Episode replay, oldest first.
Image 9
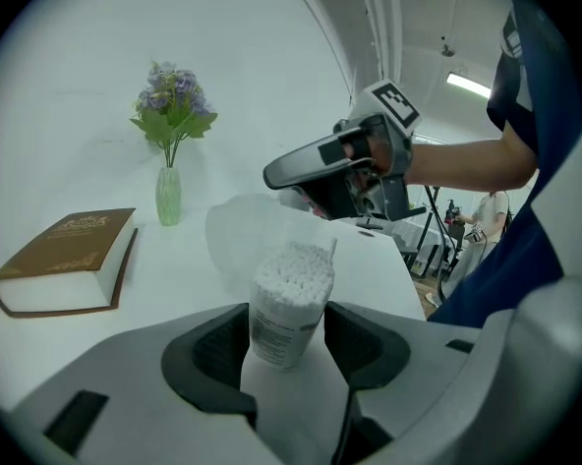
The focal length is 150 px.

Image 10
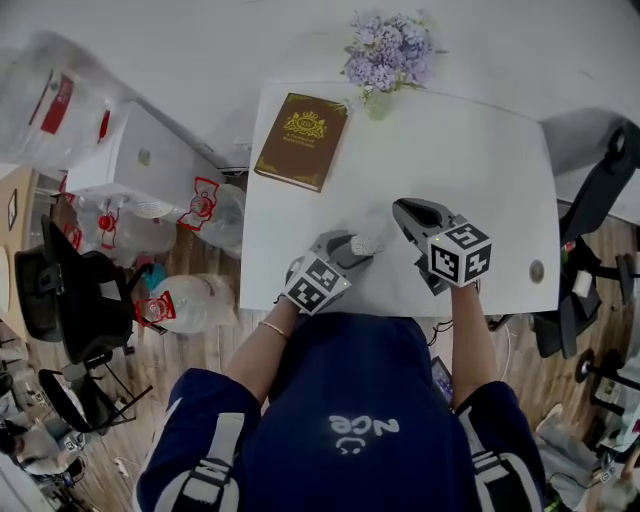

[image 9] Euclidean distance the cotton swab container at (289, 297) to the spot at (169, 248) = 24.6 centimeters
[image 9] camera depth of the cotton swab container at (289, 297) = 6.5 centimeters
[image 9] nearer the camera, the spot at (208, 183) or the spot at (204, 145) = the spot at (204, 145)
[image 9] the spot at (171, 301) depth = 12.1 centimeters
